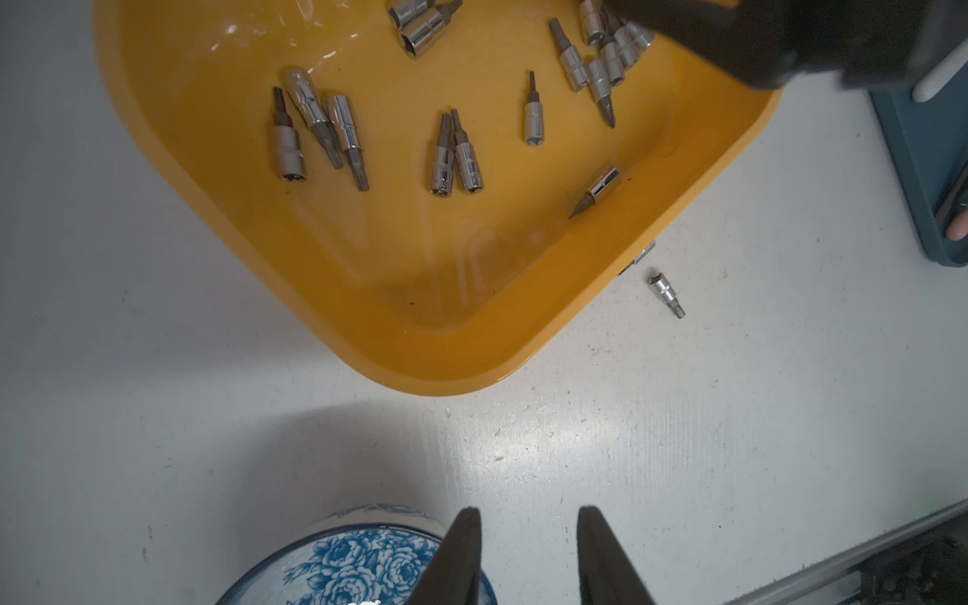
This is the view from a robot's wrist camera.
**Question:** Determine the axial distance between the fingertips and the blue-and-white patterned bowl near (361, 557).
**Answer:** 3.4cm

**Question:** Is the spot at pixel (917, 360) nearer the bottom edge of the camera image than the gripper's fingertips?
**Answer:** No

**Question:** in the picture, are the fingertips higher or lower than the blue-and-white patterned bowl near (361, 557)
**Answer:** Higher

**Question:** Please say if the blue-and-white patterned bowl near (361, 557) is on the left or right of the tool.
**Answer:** Left

